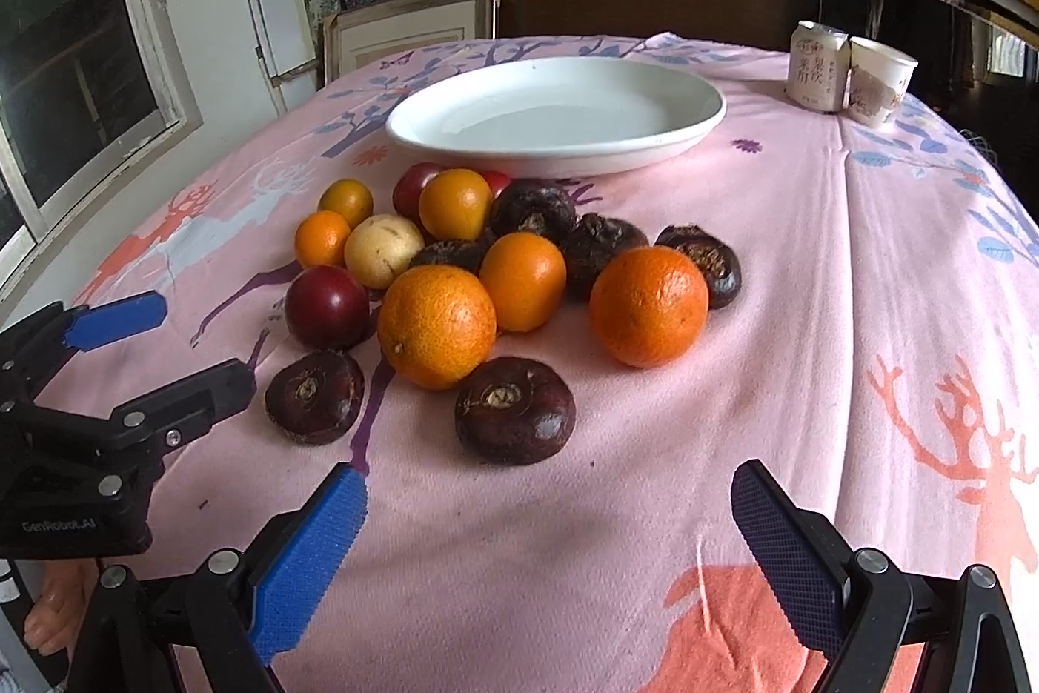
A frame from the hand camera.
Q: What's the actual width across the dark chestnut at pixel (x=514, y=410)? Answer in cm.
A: Around 4.1 cm
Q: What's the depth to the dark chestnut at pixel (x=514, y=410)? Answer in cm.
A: Around 14.7 cm
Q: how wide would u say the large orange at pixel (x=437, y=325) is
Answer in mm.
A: Around 45 mm
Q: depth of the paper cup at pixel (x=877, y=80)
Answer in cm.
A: Around 29.8 cm
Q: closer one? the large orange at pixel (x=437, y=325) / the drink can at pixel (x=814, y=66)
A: The large orange
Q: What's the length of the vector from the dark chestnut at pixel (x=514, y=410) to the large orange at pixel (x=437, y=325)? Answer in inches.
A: Around 1.5 in
